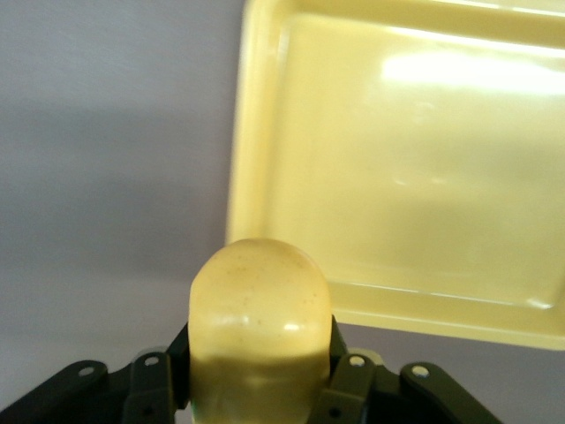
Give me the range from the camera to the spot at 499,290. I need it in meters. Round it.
~0.31 meters
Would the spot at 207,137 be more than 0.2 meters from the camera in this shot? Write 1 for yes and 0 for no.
1
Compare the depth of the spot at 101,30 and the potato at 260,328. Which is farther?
the spot at 101,30
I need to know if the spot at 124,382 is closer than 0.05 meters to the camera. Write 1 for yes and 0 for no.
0
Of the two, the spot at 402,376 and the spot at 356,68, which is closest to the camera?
the spot at 402,376
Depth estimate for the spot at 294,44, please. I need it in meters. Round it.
~0.26 meters
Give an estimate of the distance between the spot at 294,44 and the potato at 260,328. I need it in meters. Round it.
~0.22 meters
